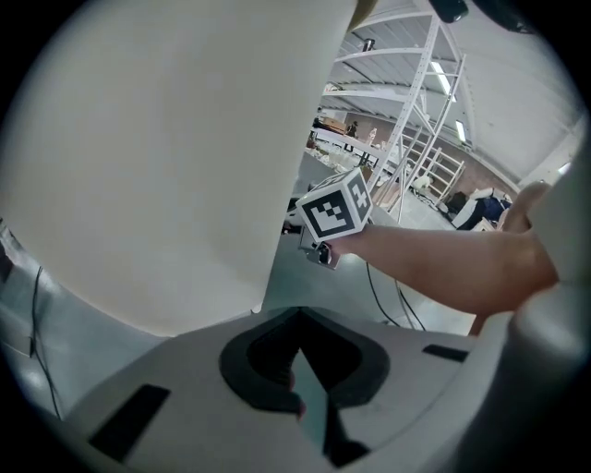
Operator: So how much further back is point x=374, y=152 than point x=349, y=270, then? Give it in millimetres. No need to be exact.
Robot: about 392 millimetres
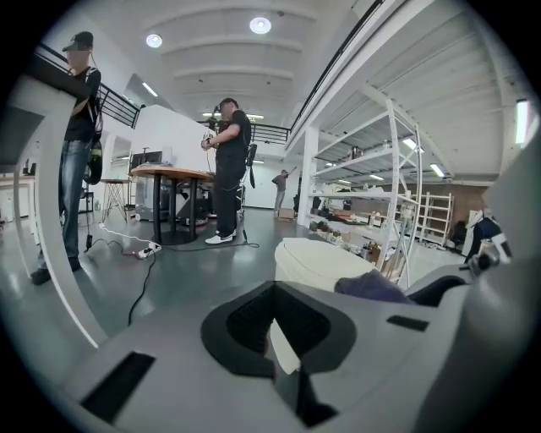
Operator: So how much further back is point x=331, y=232 than point x=168, y=300, then? Give it in millimetres. No need to be exact.
Robot: about 2053 millimetres
